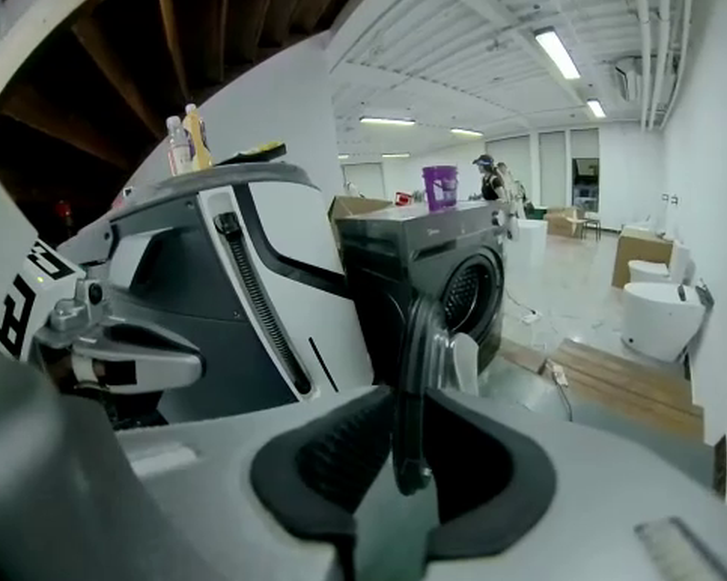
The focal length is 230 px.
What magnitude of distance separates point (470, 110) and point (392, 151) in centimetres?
207.5

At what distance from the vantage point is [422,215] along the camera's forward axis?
0.608 meters

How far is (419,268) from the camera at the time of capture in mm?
656

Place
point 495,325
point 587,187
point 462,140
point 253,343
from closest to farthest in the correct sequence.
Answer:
point 253,343 < point 495,325 < point 587,187 < point 462,140

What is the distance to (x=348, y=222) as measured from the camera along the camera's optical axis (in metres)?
0.882

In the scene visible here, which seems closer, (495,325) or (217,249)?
(217,249)

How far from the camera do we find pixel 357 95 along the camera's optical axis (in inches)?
113.80

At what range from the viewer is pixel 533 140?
12.693ft

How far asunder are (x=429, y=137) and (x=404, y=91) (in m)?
2.285

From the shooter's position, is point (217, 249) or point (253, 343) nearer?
point (217, 249)

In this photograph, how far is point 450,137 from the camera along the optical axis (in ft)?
15.507

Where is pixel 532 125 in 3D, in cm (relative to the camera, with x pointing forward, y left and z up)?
(367.4, -387.9, 399.8)

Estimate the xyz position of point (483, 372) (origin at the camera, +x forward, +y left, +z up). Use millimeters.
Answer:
(1052, -617, -445)

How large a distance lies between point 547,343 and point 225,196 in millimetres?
2035

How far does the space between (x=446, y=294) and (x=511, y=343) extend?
810mm

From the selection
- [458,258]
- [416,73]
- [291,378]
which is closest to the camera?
[291,378]

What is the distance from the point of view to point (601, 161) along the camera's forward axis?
2.692 metres

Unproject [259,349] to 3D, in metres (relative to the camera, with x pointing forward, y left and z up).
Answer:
(0.540, 0.254, -0.144)

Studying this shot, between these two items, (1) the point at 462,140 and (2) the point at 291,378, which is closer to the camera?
(2) the point at 291,378

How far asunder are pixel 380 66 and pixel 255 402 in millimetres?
3489

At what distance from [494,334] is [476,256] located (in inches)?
20.68

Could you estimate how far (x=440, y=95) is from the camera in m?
2.906

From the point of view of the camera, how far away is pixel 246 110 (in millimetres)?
1333
